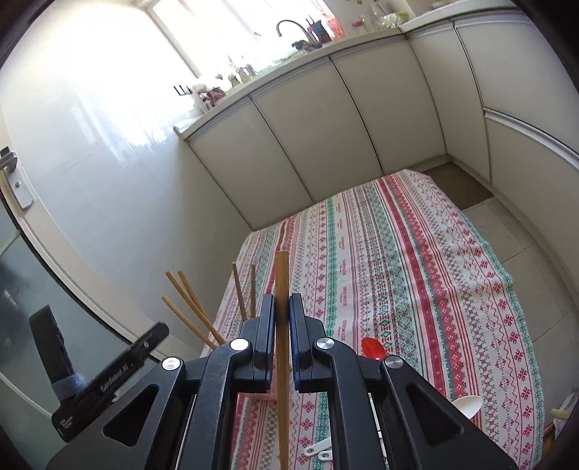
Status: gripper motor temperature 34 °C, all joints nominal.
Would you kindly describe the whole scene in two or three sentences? The view looks over a black gripper towards a striped, floral-patterned cloth in what looks like a kitchen, with pale cabinets and a countertop behind it. Several wooden sticks stand in a holder, and a red rounded item and some white utensil-like items lie nearby. The camera appears tilted, and there is a grey tiled floor on the right.
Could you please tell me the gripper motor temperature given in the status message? It is 34 °C.
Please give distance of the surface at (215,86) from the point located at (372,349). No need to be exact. 1707 millimetres.
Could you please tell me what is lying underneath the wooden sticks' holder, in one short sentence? The holder is standing on a striped, patterned cloth.
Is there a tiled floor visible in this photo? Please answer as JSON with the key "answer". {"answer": "yes"}
